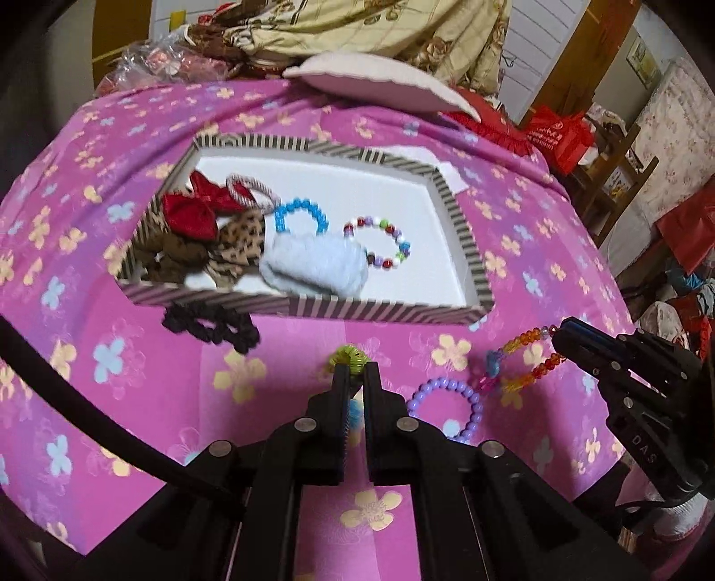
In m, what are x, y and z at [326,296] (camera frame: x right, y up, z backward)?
(-0.023, 0.003, -0.205)

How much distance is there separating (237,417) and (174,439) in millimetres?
54

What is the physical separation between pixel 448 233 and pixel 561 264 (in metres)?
0.273

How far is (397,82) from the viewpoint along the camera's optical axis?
0.401m

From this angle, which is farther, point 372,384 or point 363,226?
point 363,226

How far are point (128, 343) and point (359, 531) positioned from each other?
0.228m

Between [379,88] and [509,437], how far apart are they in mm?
589

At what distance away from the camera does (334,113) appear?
43.8 cm

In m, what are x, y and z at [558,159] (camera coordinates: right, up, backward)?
(0.874, 0.612, -0.845)

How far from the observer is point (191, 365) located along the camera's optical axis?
0.574 feet

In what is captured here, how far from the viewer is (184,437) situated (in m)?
0.147

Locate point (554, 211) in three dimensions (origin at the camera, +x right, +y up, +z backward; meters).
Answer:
(0.486, 0.219, -0.526)

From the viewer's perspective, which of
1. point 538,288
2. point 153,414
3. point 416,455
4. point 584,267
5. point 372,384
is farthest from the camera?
point 584,267

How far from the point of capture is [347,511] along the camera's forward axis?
15.2 cm

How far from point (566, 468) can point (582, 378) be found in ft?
0.430

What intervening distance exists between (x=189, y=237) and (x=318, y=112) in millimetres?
377

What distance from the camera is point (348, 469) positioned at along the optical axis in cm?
16.8

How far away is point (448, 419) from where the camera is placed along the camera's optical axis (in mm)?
206

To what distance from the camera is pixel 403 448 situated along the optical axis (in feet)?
0.235

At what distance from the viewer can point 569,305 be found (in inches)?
13.52

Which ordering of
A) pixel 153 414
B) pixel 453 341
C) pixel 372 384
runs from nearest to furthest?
pixel 372 384 < pixel 153 414 < pixel 453 341

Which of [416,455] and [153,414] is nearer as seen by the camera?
[416,455]

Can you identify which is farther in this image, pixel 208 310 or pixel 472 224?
pixel 472 224
